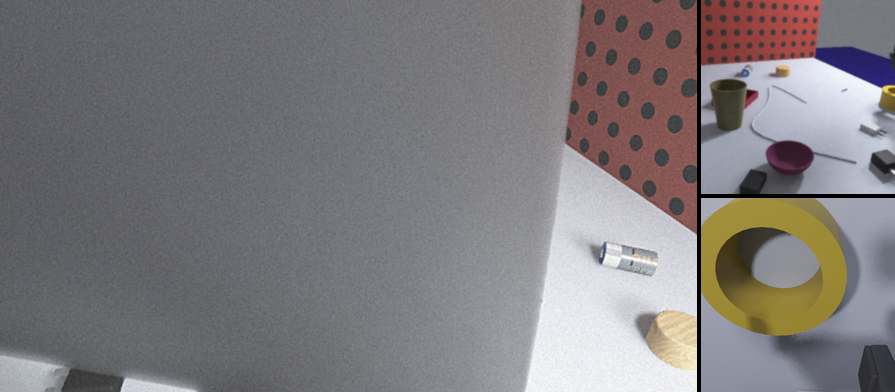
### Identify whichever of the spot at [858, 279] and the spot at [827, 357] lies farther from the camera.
spot at [827, 357]

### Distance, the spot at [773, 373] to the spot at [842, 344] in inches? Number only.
4

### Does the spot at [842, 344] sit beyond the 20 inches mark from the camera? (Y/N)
N

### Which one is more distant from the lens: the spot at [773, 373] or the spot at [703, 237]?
spot at [773, 373]

